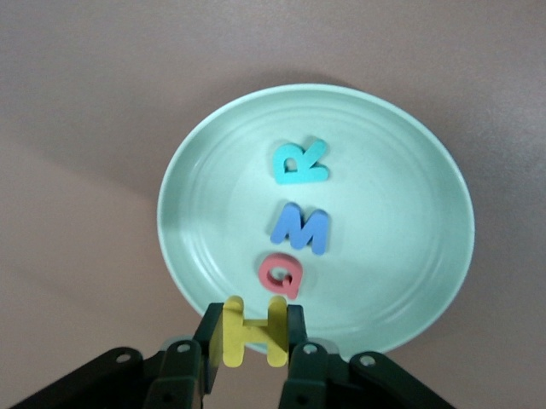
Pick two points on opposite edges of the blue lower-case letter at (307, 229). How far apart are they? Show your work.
True size ≈ 3.4 cm
Opposite edges: (277, 221), (326, 234)
Apparent size = √((326 - 277)² + (234 - 221)²) = 51 px
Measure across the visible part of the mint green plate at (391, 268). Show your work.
True size ≈ 19.2 cm
Opposite edges: (168, 168), (469, 260)
Apparent size = √((469 - 168)² + (260 - 168)²) = 315 px
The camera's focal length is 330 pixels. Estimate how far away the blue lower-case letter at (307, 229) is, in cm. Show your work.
Depth = focal length × true size / apparent size = 330 × 3.4 / 51 = 22.0 cm
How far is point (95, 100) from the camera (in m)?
0.223
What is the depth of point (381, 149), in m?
0.200
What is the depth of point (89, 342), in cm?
32.7
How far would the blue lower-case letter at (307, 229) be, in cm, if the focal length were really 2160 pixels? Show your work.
Depth = focal length × true size / apparent size = 2160 × 3.4 / 51 = 144.0 cm
